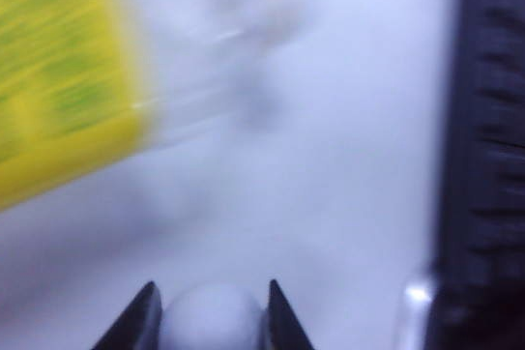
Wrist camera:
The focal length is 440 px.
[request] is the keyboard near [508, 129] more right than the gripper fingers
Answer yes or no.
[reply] yes
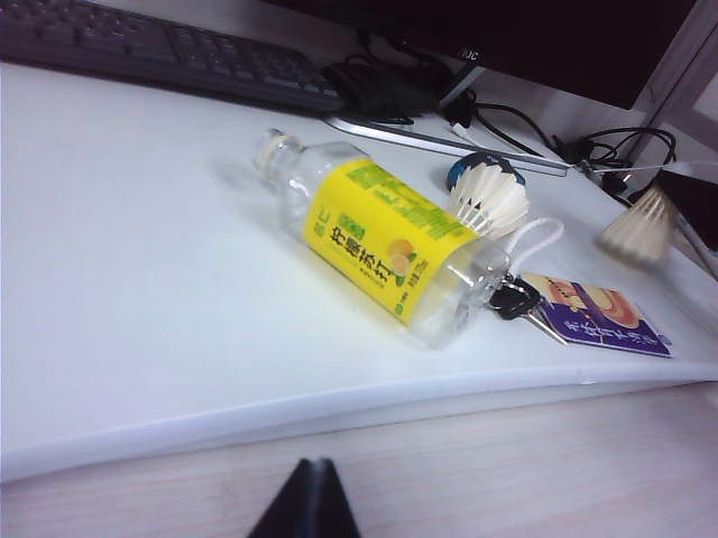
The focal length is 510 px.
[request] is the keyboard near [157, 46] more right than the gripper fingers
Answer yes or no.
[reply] no
